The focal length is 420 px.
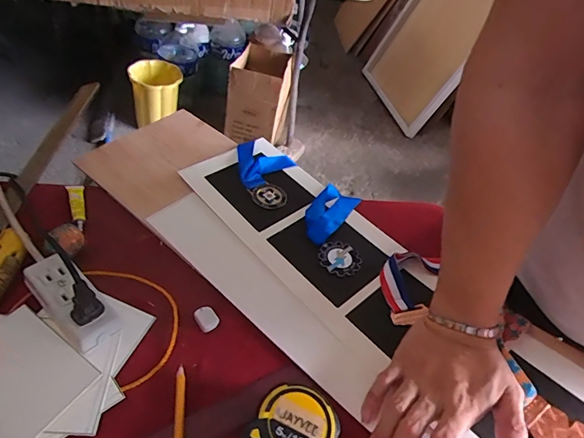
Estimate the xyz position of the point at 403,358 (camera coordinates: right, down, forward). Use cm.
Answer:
(10.2, 12.9, 39.4)

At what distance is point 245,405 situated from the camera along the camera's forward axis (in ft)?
1.22

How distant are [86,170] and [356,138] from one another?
1.66 metres

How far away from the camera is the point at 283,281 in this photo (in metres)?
0.46

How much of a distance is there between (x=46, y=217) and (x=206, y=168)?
208 millimetres

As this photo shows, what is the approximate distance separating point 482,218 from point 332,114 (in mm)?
1955

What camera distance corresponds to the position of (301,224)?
0.52m

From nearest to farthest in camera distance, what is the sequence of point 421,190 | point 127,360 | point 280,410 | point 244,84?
1. point 280,410
2. point 127,360
3. point 244,84
4. point 421,190

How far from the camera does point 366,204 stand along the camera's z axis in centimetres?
57.3

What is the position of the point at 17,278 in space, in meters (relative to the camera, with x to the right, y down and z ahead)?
(-0.280, 0.061, 0.406)

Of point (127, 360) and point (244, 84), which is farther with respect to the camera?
point (244, 84)

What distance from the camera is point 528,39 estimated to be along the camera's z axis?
218mm

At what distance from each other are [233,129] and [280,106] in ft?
0.70

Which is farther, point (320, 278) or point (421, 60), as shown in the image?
point (421, 60)

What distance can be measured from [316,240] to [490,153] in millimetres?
256

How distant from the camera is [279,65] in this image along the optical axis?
176.5 cm

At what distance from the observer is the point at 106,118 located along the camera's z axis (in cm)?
173.8

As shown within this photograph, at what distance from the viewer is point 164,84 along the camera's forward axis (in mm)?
1664

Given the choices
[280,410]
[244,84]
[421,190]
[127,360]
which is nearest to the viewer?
[280,410]

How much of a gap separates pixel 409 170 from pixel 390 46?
860mm

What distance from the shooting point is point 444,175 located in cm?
185.9

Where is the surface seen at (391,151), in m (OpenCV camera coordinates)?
(0.476, -0.325, 2.034)
